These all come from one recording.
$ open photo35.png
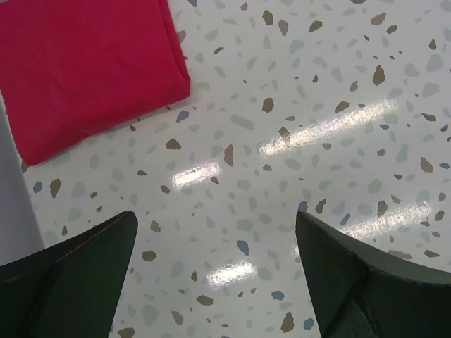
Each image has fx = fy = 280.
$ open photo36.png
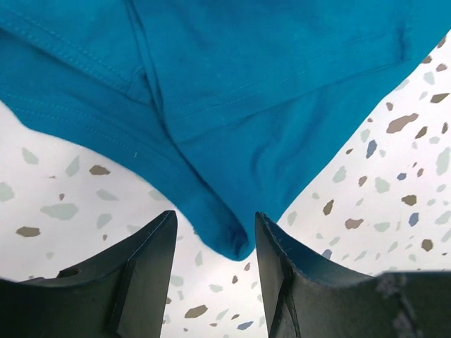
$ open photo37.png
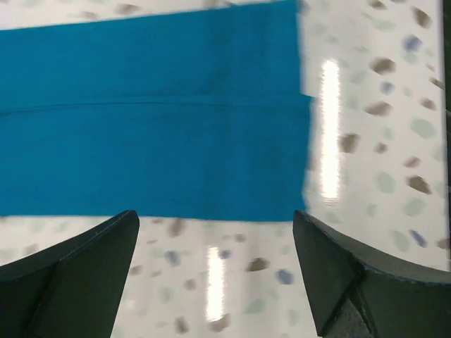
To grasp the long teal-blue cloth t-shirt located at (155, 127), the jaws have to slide left.
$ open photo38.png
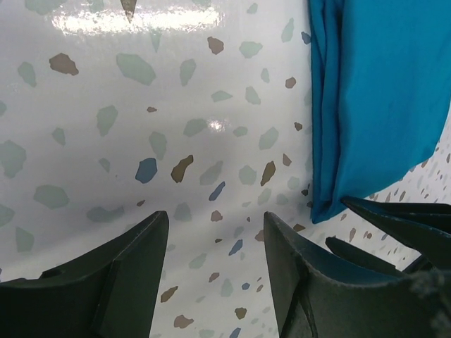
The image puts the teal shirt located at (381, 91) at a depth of 21.7 centimeters.
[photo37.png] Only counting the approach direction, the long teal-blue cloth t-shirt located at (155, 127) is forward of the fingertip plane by 13.1 centimeters.
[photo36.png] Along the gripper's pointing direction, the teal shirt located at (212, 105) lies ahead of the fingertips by 6.6 centimeters.
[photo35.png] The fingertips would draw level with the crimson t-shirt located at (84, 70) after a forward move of 24.1 centimeters.
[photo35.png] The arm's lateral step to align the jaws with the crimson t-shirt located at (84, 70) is 17.2 centimeters to the left.
